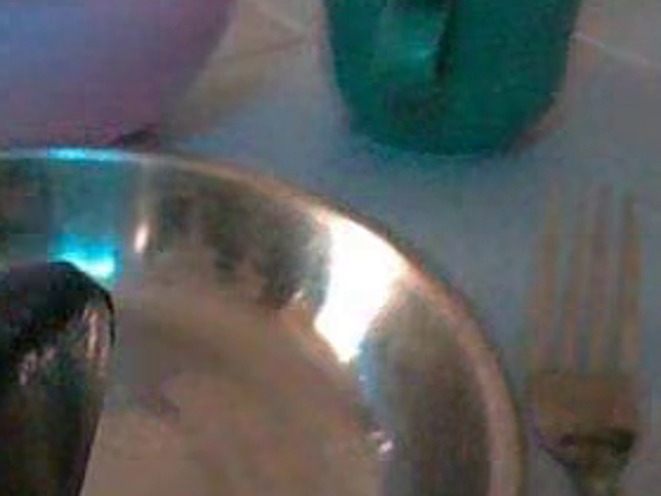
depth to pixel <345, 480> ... 16.1 centimeters
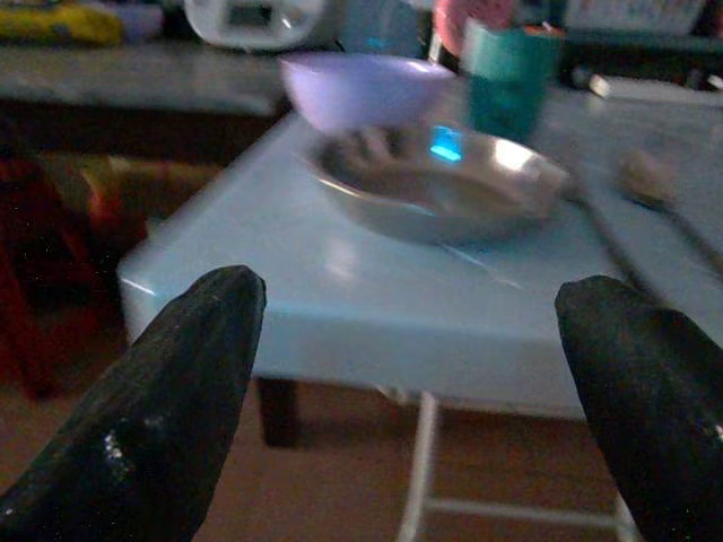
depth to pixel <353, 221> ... 24.9 centimeters
